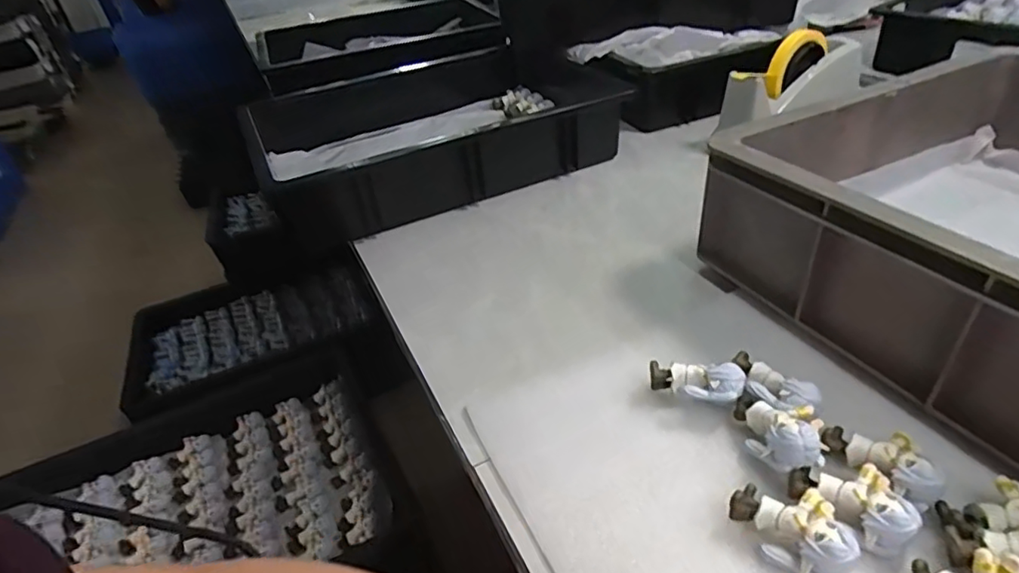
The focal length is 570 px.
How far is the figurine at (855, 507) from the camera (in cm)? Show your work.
Edge pixels: (793, 470), (903, 549)
Physical size ≈ 7.7 cm
Size in pixels = √((903 - 793)² + (549 - 470)²) = 135 px
Distance = focal length × physical size / size in pixels = 570 × 7.7 / 135 = 32.5 cm
